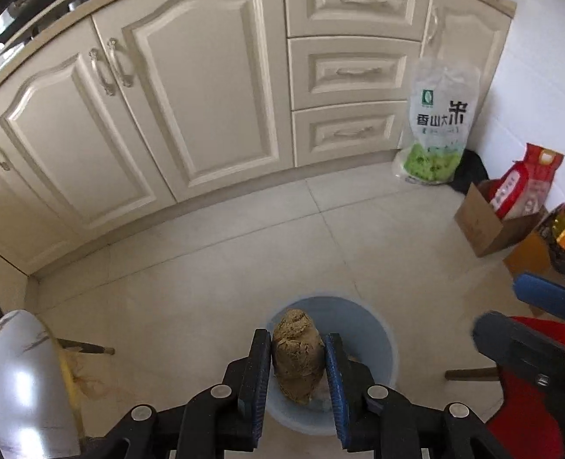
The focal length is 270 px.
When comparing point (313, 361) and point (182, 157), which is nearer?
point (313, 361)

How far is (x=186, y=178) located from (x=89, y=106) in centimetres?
38.4

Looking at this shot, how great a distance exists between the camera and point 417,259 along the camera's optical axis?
0.776 meters

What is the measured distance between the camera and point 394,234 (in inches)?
32.94

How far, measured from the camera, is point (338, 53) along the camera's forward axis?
60.1cm

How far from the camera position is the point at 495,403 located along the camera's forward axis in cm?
48.0

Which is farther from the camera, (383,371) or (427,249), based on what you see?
(427,249)

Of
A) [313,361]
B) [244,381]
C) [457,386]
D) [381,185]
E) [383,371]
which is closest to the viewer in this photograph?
[244,381]

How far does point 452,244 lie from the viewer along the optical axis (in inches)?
31.56

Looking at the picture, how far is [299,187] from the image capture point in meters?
0.979

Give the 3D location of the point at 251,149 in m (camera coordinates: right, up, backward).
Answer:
(-0.093, 0.242, -0.797)

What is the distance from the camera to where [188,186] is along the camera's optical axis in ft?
2.708

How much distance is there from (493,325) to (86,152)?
2.715 feet

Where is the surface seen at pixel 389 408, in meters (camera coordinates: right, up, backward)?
(0.033, -0.054, -0.067)

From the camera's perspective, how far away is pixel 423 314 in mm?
672

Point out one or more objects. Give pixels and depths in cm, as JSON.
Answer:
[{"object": "lumpy brown wad", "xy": [298, 366], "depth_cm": 11.0}]

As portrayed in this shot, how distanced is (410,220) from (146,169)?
847 millimetres

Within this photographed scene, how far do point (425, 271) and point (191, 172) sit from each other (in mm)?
766
